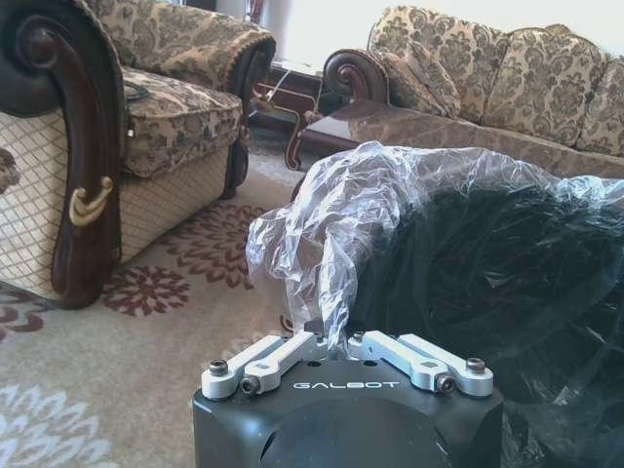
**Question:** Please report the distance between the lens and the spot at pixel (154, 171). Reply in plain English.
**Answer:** The spot at pixel (154, 171) lies at roughly 935mm from the camera.

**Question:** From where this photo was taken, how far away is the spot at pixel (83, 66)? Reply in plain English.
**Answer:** In this image, the depth of the spot at pixel (83, 66) is roughly 670mm.

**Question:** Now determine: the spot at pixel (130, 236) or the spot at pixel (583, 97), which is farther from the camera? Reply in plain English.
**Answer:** Between the spot at pixel (583, 97) and the spot at pixel (130, 236), the one that lies farther from the camera is the spot at pixel (583, 97).

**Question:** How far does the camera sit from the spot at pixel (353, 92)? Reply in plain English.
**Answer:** The distance from the camera to the spot at pixel (353, 92) is 1795mm.

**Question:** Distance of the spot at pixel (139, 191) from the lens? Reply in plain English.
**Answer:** The depth of the spot at pixel (139, 191) is 971mm.

